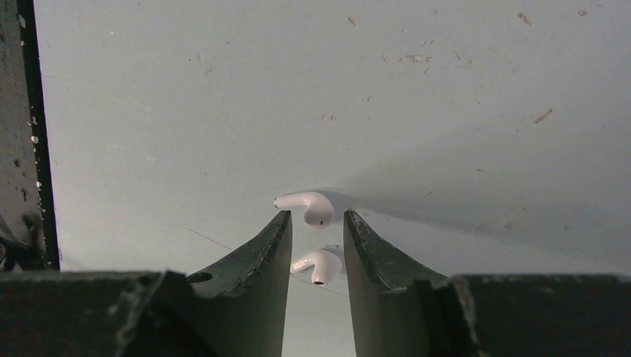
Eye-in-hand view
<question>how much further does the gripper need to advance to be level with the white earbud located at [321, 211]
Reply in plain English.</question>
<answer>Ignoring sideways offset, the white earbud located at [321, 211] is ahead of the fingertips along the gripper's axis by 0.8 centimetres.</answer>
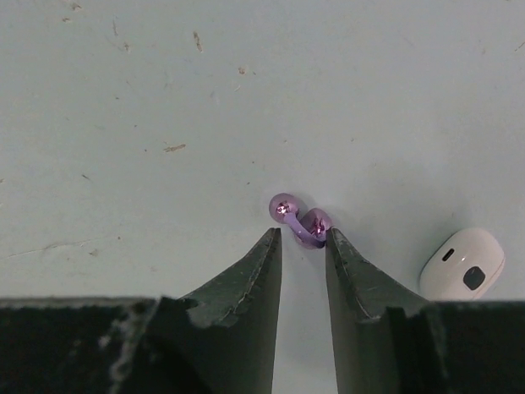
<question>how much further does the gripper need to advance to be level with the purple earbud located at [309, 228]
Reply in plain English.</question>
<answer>Ignoring sideways offset, the purple earbud located at [309, 228] is ahead of the fingertips along the gripper's axis by 1.2 centimetres.</answer>
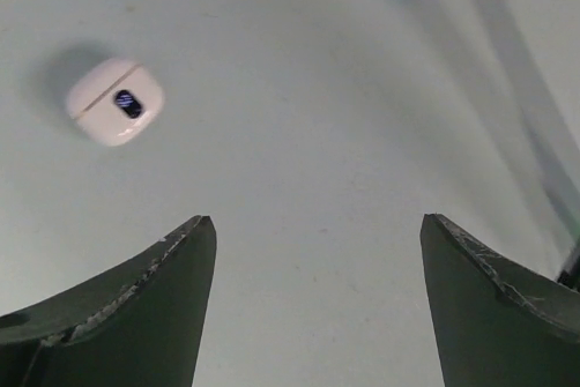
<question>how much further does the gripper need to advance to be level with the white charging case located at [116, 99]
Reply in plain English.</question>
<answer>Ignoring sideways offset, the white charging case located at [116, 99] is ahead of the fingertips along the gripper's axis by 13.9 centimetres.</answer>
